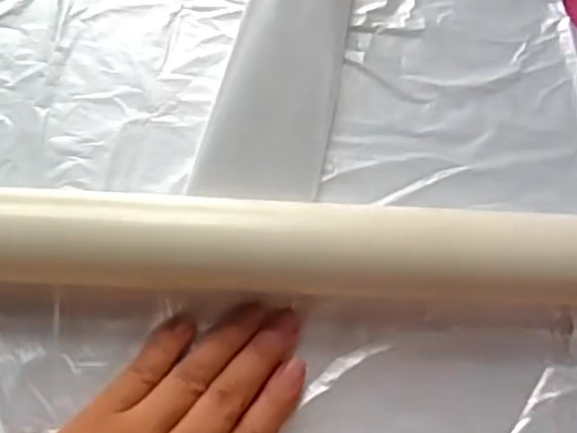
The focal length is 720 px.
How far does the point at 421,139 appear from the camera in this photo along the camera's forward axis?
0.36 meters

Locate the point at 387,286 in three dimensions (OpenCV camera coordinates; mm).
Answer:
(45, 30, 341)

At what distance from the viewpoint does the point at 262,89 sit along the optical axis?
340 millimetres

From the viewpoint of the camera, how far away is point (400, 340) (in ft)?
1.12

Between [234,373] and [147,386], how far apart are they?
0.04m

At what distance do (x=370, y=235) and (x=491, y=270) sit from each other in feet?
0.18

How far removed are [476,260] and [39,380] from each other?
0.20 meters

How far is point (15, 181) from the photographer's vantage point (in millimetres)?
335

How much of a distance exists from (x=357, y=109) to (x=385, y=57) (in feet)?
0.11

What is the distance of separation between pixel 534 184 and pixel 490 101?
1.81 inches

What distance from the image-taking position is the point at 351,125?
1.163 ft

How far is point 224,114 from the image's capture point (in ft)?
1.11

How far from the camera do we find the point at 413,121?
0.36m

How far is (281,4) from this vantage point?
0.34m

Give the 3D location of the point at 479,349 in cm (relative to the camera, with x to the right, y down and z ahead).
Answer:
(8.5, 5.8, 34.3)

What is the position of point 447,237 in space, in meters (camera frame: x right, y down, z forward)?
(0.072, 0.008, 0.341)

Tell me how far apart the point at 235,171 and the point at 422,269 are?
0.10 m

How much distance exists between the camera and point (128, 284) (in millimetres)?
332
